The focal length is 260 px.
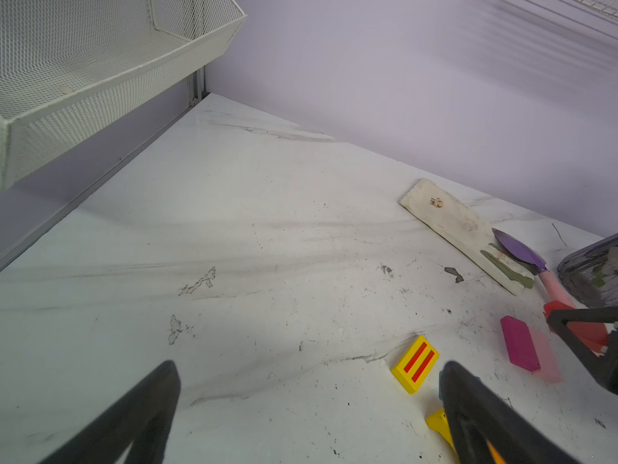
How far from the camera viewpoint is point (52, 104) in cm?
14.3

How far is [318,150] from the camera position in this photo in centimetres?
54.2

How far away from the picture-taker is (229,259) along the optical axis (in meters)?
0.330

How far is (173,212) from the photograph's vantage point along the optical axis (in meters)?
0.354

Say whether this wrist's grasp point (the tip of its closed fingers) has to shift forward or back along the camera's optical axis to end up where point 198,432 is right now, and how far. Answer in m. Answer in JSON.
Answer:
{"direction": "forward", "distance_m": 0.127}

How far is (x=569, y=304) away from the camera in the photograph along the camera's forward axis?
1.309ft

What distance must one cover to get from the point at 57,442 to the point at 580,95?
33.12 inches

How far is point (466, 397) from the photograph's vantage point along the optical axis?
80mm

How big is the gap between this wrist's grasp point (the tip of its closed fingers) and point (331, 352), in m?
0.211

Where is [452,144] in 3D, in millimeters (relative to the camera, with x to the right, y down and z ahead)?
(319, -181, 572)

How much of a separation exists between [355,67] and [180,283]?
0.486 meters

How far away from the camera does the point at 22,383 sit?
0.701 feet

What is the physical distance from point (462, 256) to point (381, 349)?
0.246 metres

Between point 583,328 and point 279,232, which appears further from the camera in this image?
point 279,232

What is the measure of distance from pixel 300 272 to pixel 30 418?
10.18 inches

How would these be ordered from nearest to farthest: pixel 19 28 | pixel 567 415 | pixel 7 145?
pixel 7 145 → pixel 19 28 → pixel 567 415

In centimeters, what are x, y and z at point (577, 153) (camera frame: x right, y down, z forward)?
(56.4, -15.3, 53.9)

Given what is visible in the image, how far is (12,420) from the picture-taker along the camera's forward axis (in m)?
0.200

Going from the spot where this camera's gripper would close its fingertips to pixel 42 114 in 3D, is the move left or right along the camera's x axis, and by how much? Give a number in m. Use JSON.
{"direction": "left", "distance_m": 0.144}

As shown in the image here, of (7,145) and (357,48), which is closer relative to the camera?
(7,145)

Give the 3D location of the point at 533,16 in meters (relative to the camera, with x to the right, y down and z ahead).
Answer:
(0.374, -0.334, 0.423)

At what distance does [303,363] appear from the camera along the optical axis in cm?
27.5

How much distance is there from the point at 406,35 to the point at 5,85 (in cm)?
55.1

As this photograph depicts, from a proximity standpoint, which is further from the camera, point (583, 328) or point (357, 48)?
point (357, 48)

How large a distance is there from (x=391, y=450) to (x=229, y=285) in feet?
0.737

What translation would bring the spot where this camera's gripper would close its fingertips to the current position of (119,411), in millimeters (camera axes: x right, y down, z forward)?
(-52, -4, -23)

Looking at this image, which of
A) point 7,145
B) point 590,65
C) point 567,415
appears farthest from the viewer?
point 590,65
